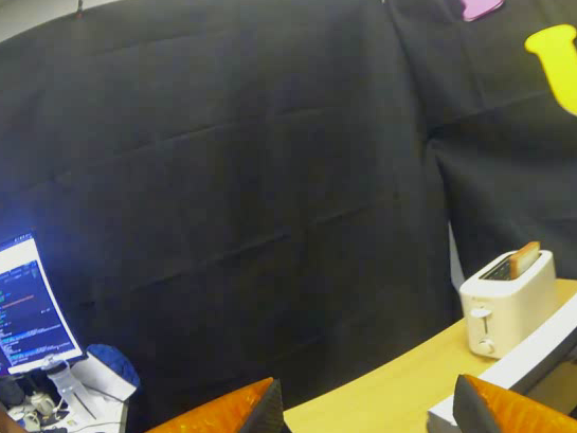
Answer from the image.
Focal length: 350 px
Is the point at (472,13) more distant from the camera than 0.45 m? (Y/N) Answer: Y.
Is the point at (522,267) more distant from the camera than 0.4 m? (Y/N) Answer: Y.
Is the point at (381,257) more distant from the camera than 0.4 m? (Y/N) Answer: Y.
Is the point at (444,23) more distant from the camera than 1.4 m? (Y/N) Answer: N.
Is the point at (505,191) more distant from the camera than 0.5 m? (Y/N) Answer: Y.
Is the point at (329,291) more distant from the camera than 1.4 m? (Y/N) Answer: N.
